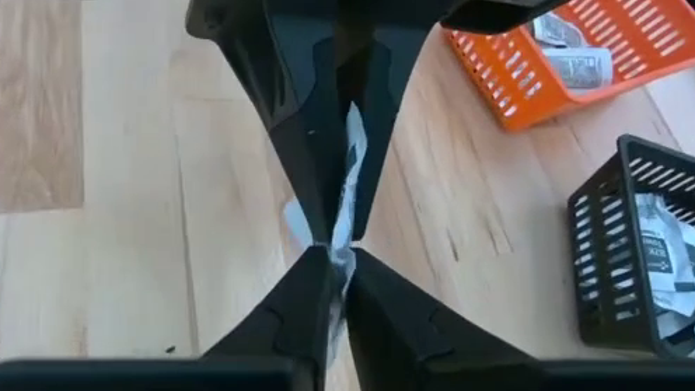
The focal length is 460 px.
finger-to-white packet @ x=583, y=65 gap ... 28.4 centimetres
